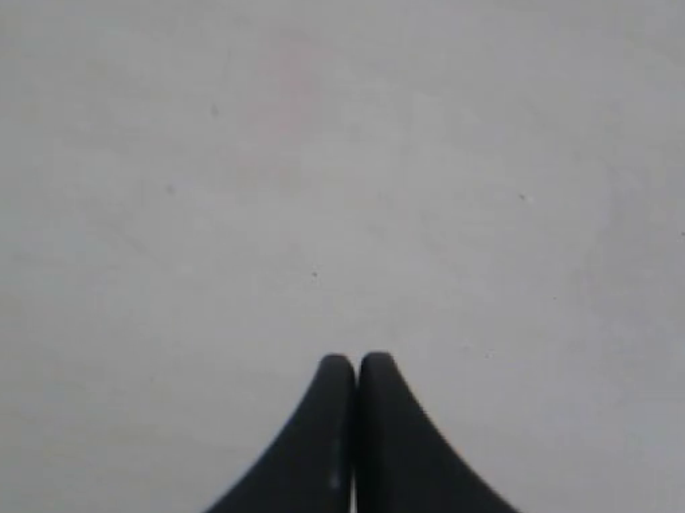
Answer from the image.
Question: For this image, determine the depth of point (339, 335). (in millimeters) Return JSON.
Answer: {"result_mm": 349}

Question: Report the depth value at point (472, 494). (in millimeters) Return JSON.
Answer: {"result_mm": 75}

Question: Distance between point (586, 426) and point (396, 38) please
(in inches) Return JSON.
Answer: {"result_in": 9.9}

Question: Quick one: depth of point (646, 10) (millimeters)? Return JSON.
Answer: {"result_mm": 449}

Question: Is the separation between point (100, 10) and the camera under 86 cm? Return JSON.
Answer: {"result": true}

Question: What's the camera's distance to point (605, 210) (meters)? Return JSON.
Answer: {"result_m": 0.401}

